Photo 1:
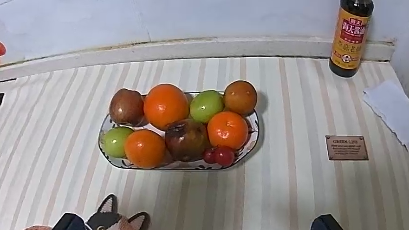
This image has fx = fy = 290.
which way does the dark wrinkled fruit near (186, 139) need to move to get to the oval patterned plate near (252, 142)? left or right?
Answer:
Right
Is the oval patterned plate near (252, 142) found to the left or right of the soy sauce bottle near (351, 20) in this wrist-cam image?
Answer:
Left
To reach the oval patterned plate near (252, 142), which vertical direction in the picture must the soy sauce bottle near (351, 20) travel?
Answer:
Down
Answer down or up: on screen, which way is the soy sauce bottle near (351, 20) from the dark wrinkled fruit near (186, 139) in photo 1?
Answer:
Up
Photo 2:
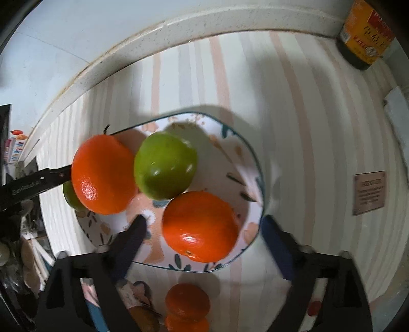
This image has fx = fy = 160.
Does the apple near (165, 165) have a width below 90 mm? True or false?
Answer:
True
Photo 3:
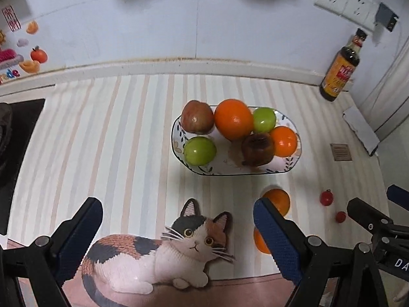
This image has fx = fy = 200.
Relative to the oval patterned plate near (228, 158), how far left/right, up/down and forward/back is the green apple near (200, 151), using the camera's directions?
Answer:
61 mm left, 16 mm up, 42 mm back
